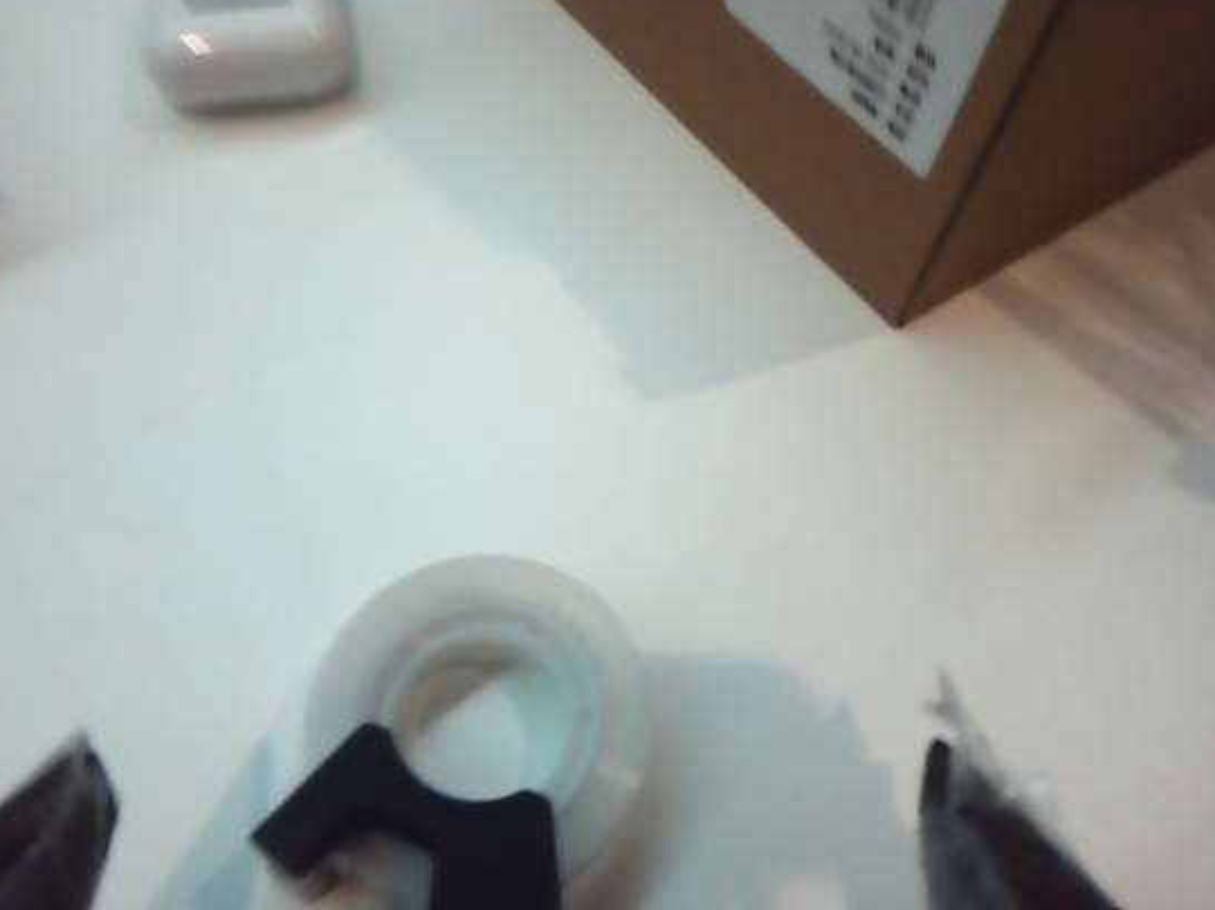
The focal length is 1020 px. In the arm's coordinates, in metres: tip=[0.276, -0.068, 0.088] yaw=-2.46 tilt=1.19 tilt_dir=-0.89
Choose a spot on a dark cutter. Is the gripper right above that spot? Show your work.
Dark cutter: pixel (423, 832)
Going straight down, the gripper lands at: (529, 881)
Offset right in the picture ≈ -0.013 m
Offset up in the picture ≈ 0.006 m
Picture right, in the arm's axes = (cos(yaw), sin(yaw)) = (cos(-2.46), sin(-2.46)) = (-0.777, -0.630)
Picture up, in the arm's axes = (-sin(yaw), cos(yaw)) = (0.630, -0.777)
Move = offset right × picture right + offset up × picture up = -0.013 × (-0.777, -0.630) + 0.006 × (0.630, -0.777) = (0.014, 0.004) m
Target = tip + move = (0.276, -0.068) + (0.014, 0.004) = (0.290, -0.064) m
Length of the move = √(0.014² + 0.004²) = 0.015 m
Lined up (within 0.02 m)? 0.015 < 0.02, so yes
